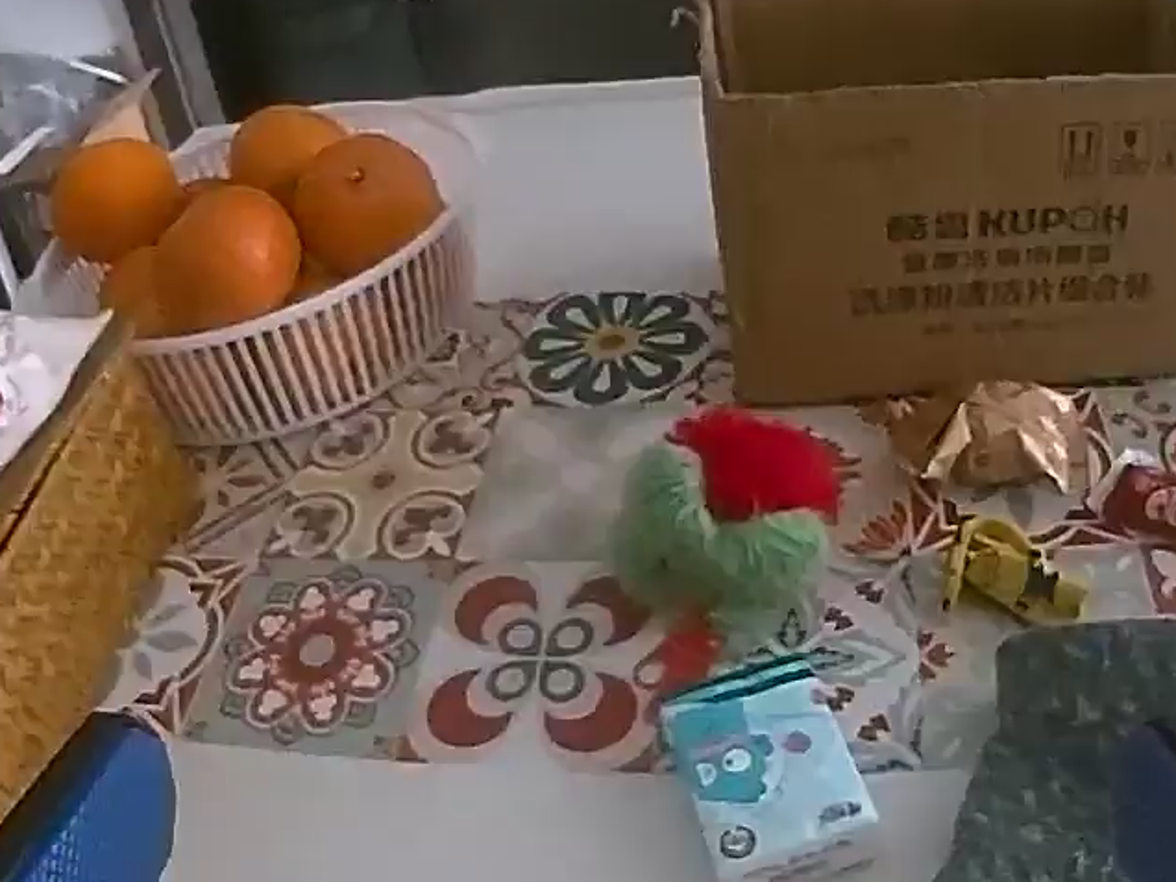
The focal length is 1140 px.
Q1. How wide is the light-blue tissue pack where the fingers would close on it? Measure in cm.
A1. 5.1

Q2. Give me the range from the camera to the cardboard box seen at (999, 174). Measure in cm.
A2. 43.3

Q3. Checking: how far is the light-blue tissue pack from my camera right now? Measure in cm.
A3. 34.2

